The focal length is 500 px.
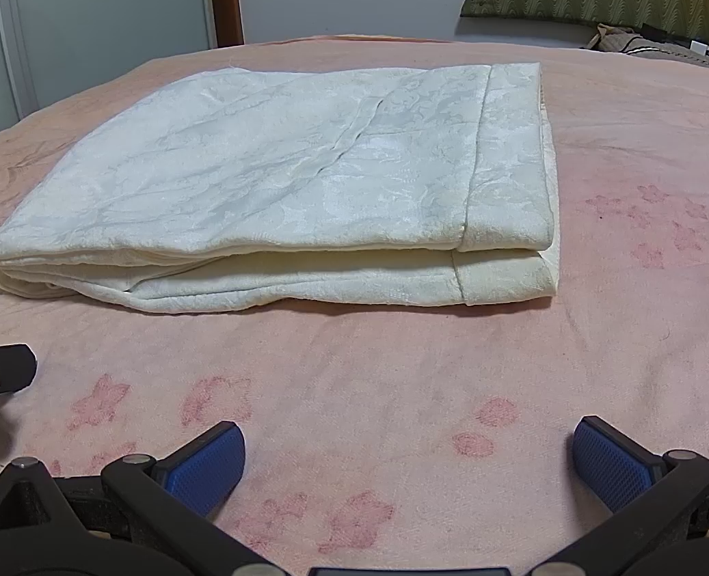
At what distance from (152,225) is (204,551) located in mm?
159

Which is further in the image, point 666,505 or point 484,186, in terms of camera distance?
point 484,186

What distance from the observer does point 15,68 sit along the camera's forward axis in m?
0.78

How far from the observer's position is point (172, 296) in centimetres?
19.5

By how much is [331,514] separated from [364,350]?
0.06 metres

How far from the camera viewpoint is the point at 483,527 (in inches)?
4.50

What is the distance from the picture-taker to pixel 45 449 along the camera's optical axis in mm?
145

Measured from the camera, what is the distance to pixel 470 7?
1228 mm

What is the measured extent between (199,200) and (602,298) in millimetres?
175

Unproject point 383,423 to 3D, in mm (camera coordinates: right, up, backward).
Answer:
(8, -40, -147)

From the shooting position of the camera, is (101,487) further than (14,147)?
No

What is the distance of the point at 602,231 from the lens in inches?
8.72

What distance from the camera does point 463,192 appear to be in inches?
7.64

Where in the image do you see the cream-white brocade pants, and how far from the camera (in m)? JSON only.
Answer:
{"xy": [279, 178], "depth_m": 0.222}

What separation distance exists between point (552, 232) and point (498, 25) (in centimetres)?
133.5

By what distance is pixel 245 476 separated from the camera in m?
0.14

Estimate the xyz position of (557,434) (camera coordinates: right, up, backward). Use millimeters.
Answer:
(58, -43, -135)

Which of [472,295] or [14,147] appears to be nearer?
[472,295]
